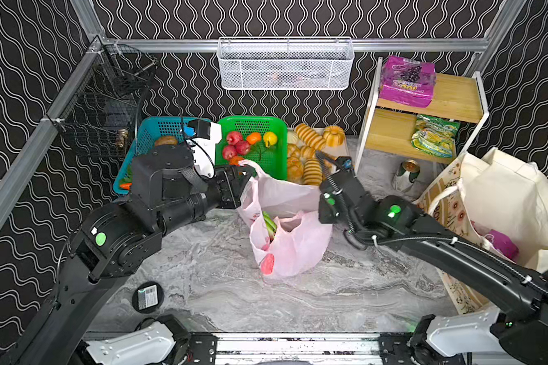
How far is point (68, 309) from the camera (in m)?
0.36
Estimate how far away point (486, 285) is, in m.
0.44
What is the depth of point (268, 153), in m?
1.14
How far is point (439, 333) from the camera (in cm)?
61.7
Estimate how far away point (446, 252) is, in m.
0.46
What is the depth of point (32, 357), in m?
0.36
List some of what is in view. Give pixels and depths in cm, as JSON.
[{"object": "white wooden shelf rack", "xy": [460, 98], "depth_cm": 87.1}, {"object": "green apple tea snack bag", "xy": [435, 136], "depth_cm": 97.4}, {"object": "yellow pumpkin shaped bread", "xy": [334, 136], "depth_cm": 117.9}, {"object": "yellow lemon", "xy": [269, 138], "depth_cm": 115.9}, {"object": "braided pale bread", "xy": [294, 152], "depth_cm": 113.1}, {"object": "metal base rail", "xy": [389, 352], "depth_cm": 75.1}]
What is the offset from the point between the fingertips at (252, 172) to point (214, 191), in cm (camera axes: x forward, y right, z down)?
-9.8, -5.2, 2.9
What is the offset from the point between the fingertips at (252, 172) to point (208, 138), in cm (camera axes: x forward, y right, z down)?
-8.4, -6.4, -5.6
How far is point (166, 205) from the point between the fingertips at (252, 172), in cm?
20.1
